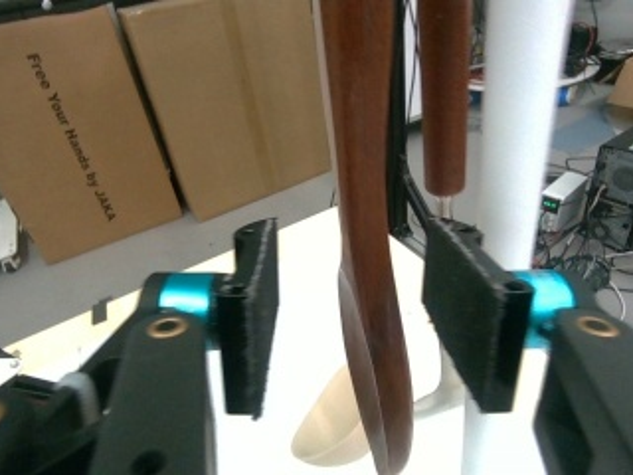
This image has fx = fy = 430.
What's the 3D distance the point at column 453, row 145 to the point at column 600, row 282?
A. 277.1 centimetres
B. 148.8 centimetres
B
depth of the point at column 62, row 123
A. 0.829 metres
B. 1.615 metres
B
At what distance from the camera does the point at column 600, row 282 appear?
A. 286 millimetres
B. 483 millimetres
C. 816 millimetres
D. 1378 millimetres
D
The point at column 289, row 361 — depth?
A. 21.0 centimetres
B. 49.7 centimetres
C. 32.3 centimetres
B
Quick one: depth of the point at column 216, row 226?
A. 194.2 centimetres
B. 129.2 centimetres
A
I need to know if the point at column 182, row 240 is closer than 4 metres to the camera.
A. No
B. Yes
B
